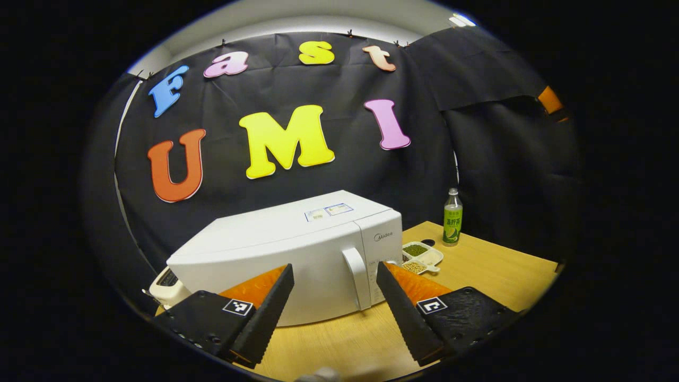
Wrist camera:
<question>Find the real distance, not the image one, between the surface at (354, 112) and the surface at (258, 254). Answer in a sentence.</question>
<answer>The Euclidean distance from the surface at (354, 112) to the surface at (258, 254) measures 68.4cm.</answer>
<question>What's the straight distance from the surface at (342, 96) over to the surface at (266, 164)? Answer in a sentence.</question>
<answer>The Euclidean distance from the surface at (342, 96) to the surface at (266, 164) measures 45.2cm.</answer>
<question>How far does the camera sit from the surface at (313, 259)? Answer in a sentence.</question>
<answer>The surface at (313, 259) appears at a camera distance of 20.3cm.</answer>
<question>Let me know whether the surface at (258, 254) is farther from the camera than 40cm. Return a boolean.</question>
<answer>false</answer>
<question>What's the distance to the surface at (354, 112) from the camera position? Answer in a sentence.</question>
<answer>From the look of it, the surface at (354, 112) is 64.0cm from the camera.</answer>
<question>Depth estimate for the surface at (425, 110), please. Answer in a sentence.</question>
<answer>From the lens, the surface at (425, 110) is about 69.3cm away.</answer>
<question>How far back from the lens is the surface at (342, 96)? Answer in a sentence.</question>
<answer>The surface at (342, 96) lies at roughly 61.7cm from the camera.</answer>
